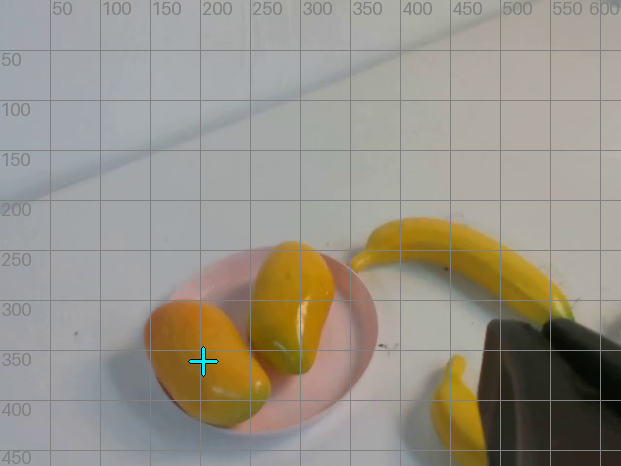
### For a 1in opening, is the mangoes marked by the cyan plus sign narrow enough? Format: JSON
{"estimate": false}

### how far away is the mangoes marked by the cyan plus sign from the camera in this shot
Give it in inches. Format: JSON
{"estimate_in": 16.1}

